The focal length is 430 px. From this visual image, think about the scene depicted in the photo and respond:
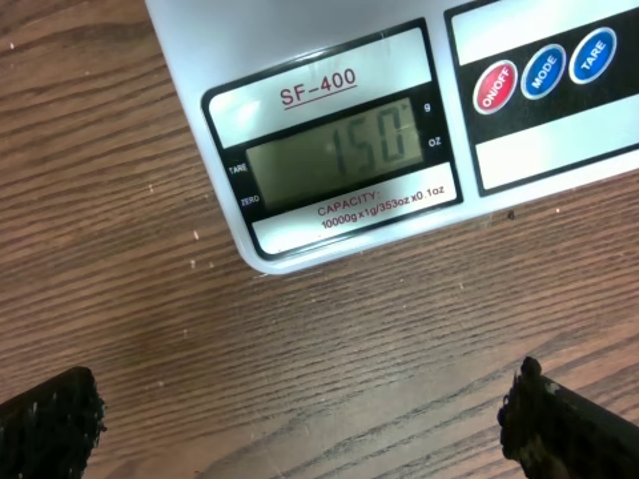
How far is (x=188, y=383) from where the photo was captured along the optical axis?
168 mm

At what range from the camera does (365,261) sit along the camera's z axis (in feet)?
0.519

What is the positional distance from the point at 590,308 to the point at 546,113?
0.078 metres

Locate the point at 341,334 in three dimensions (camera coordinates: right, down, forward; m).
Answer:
(0.008, 0.036, 0.164)

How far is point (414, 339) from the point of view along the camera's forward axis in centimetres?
16.4

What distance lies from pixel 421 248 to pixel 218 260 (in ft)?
0.242

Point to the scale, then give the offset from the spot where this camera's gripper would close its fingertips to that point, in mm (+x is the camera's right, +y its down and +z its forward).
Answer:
(324, 53), offset (4, -87, 28)

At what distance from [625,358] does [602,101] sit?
0.326 ft

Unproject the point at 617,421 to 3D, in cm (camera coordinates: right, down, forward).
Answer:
(4.9, 3.0, 7.2)

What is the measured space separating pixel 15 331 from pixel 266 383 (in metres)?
0.099

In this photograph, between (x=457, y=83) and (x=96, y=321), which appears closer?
(x=457, y=83)

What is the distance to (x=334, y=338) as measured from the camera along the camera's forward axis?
0.539ft

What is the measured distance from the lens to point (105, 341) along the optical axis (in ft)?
0.540

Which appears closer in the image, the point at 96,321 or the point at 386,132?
the point at 386,132

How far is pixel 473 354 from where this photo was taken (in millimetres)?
166

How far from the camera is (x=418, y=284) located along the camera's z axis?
0.525 feet

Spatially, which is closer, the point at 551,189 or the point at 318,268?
the point at 551,189

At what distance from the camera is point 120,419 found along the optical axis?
17.1 centimetres
